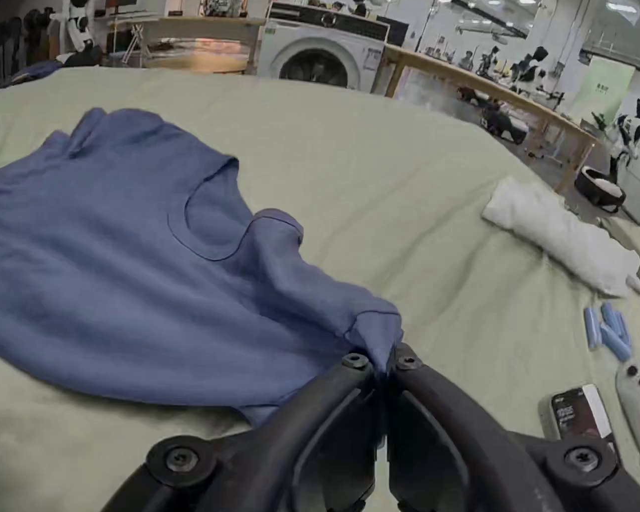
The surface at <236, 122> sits 46.8cm from the camera.
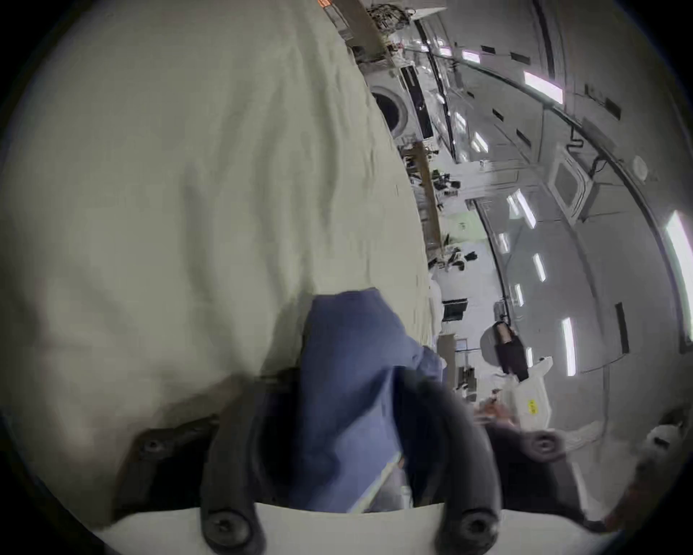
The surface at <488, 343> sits 317.6cm from the camera.
